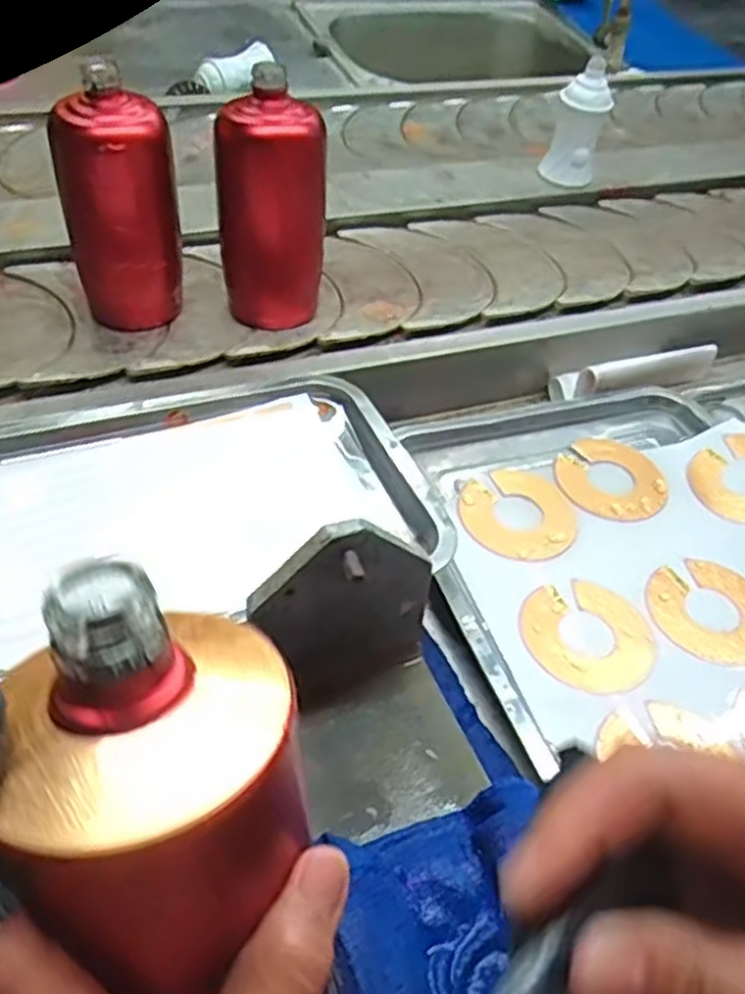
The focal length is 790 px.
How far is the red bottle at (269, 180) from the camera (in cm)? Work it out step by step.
Edge pixels: (269, 63), (269, 330)
Actual span: about 20.8 cm
Span in pixels = 330 - 63 = 267 px
Distance from the camera = focal length * actual span / span in pixels = 790 * 20.8 / 267 = 61.5 cm
